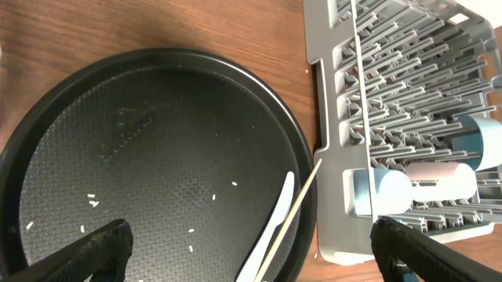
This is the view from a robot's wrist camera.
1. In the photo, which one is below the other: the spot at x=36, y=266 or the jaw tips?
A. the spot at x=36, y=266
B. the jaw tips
A
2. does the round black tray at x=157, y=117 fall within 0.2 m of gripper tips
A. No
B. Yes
A
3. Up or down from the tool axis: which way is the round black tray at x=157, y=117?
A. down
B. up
A
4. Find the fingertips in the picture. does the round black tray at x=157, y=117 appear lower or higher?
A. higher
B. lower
A
